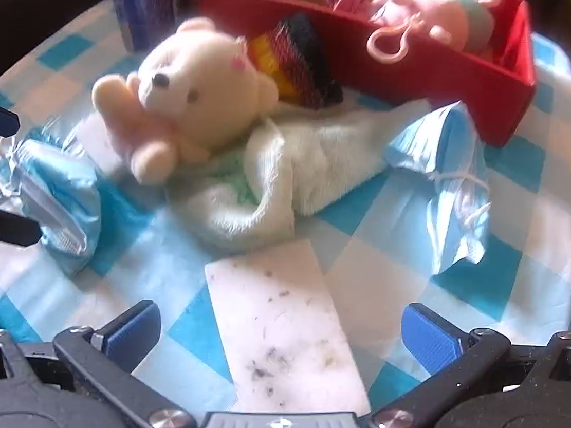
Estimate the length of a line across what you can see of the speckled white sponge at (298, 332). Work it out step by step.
Actual span ≈ 5.8 cm
Edges: (223, 348), (340, 324)
Apparent span = sqrt((340 - 223)^2 + (348 - 324)^2) = 119 px
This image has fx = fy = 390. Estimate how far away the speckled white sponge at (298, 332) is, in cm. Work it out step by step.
Depth = focal length * actual span / apparent span = 390 * 5.8 / 119 = 19.0 cm
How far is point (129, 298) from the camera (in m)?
0.208
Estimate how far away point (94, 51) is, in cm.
33.6
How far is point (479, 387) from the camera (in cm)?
6.8
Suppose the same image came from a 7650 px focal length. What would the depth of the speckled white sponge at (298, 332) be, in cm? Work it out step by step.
Depth = focal length * actual span / apparent span = 7650 * 5.8 / 119 = 372.9 cm
